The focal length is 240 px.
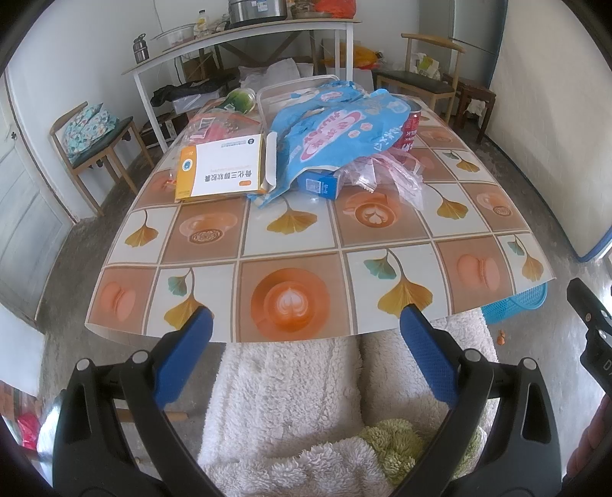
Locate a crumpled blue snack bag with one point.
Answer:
(337, 130)

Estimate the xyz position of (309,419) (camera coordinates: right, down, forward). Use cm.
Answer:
(0.2, 16.9, 18.0)

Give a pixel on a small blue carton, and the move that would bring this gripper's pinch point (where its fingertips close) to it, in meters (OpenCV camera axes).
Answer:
[319, 184], offset (0.014, -0.100, 0.123)

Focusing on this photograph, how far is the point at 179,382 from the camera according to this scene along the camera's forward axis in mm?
66

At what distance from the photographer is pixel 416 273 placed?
20.2 centimetres

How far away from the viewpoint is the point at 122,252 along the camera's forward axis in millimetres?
233

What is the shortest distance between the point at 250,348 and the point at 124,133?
1.428 meters

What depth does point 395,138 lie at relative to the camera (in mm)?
196

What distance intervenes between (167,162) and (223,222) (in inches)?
9.09

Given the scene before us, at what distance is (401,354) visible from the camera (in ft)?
0.703

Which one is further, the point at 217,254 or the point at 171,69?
the point at 171,69

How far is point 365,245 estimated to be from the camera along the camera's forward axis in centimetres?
22.5

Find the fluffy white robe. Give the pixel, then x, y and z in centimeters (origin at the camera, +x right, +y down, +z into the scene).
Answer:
[291, 401], at (-1.6, 15.5, 19.2)

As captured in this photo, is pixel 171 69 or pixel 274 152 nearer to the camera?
pixel 274 152

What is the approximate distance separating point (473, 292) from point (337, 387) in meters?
0.168

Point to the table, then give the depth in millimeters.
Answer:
[245, 245], 235 millimeters

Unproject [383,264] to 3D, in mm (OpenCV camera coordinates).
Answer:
(70, 19, 210)

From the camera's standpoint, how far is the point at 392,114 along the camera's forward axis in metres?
0.202

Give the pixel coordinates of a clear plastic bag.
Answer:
(398, 172)

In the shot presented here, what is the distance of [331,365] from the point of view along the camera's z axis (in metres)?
0.218

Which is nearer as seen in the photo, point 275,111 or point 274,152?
point 274,152

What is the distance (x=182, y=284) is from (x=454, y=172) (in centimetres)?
39.1
